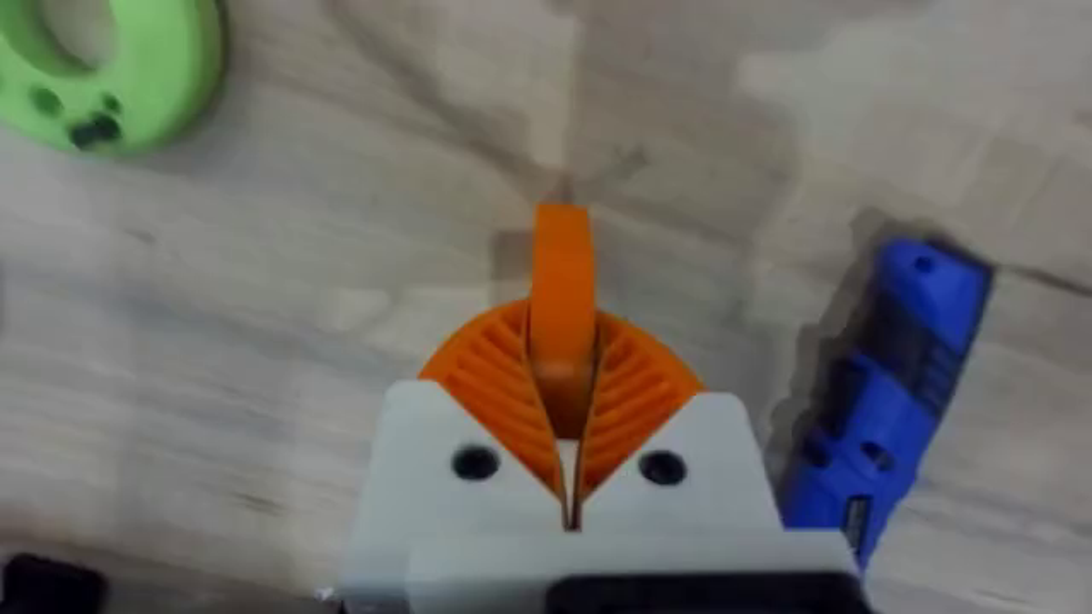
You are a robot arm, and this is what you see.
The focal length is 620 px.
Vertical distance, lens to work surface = 256 mm
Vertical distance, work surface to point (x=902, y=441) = 38 mm
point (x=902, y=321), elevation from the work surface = 29 mm
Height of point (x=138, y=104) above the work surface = 23 mm
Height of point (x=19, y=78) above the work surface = 22 mm
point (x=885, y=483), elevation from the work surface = 40 mm
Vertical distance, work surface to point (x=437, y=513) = 177 mm
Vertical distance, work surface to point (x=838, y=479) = 36 mm
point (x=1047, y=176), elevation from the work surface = 0 mm
